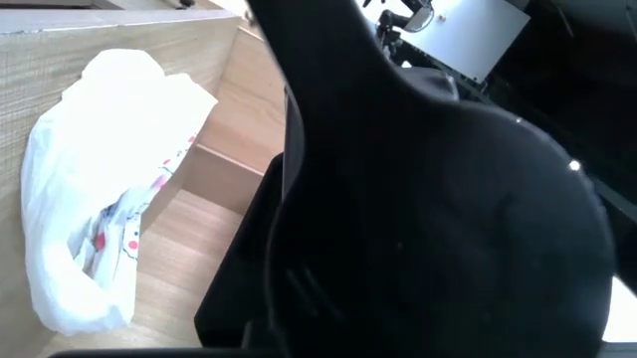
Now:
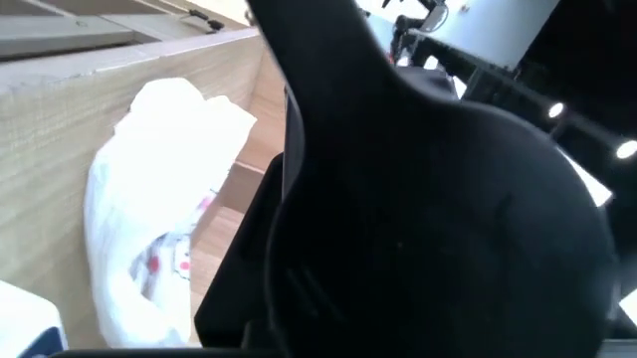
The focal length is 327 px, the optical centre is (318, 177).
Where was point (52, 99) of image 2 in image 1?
out of view
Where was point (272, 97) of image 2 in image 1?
[241, 83]
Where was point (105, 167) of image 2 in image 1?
[48, 132]
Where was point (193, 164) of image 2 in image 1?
[145, 138]
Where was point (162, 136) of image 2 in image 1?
[114, 107]
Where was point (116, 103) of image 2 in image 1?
[66, 68]
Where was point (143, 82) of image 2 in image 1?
[98, 49]
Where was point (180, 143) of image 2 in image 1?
[133, 116]
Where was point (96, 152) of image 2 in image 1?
[38, 116]
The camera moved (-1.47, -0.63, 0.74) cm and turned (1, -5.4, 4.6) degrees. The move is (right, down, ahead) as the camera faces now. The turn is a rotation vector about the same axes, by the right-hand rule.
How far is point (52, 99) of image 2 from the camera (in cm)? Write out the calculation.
Same point in image 1: out of view, so can't triangulate
Depth ≈ 21.6 cm
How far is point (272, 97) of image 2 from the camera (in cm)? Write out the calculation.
Same point in image 1: (241, 83)
Lens distortion: small
With the camera's turn undone = (241, 83) rotated by (-1, 5.4, -4.6) degrees = (266, 96)
Parallax in x = 266 − 272 = -6 px, too small to triangulate
Depth ≈ 76.9 cm
